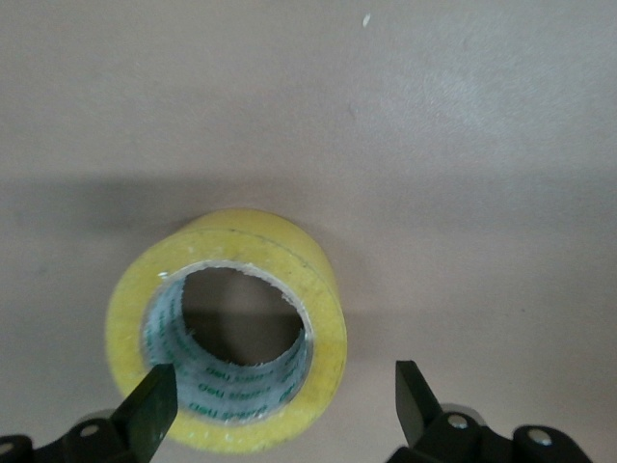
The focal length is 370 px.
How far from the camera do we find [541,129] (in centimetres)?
18.5

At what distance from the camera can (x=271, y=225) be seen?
175 mm

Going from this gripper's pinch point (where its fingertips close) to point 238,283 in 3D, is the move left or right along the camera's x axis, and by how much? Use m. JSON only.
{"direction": "left", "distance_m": 0.029}

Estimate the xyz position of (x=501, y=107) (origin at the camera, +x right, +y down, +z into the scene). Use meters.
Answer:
(0.094, -0.062, 0.183)

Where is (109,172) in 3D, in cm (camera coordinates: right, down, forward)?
(-10.3, -3.1, 19.0)

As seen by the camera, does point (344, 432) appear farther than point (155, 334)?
Yes

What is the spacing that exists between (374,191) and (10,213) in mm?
192

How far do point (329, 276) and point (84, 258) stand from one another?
0.133 meters

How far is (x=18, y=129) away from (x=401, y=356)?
0.768ft

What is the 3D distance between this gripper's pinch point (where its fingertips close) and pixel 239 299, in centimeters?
5.7

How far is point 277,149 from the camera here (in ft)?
0.617

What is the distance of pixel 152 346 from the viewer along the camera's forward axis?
0.568 ft

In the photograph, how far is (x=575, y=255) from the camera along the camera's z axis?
0.653 ft

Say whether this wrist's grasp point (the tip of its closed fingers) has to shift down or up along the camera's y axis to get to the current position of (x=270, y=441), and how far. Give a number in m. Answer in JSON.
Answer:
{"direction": "down", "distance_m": 0.037}

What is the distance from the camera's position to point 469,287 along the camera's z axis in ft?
0.667

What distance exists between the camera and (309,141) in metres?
0.187

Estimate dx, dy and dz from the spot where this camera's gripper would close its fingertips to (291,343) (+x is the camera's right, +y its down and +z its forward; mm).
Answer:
(0, 4, 49)

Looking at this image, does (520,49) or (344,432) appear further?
(344,432)

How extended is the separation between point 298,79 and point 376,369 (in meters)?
0.162

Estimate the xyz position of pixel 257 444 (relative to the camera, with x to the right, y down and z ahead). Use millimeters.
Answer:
(-25, 99, 173)

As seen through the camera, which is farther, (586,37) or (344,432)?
(344,432)

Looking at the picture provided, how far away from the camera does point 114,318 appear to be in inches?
6.36

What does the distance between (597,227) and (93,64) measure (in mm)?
269

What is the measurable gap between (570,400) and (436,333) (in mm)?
93

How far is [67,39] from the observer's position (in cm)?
17.6
